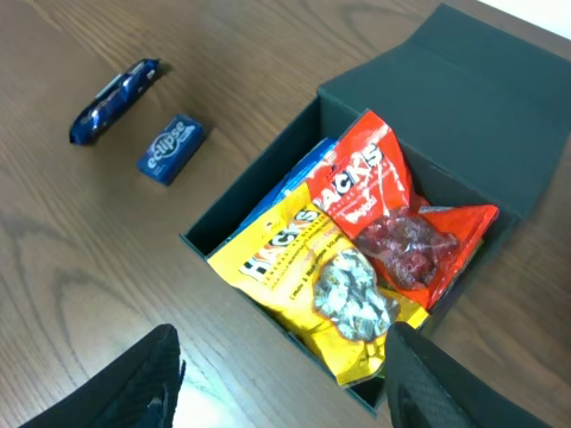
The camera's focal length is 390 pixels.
TCP aim correction toward the lid:
8.6 inches right and 0.4 inches up
distance from fingertips to the yellow snack packet @ column 293, row 262:
8.0 inches
tool tip to the lid along axis:
14.1 inches
the red snack packet @ column 419, row 239 left/right of gripper:
right
remaining stroke from the fingertips to the red snack packet @ column 419, row 239:
8.0 inches
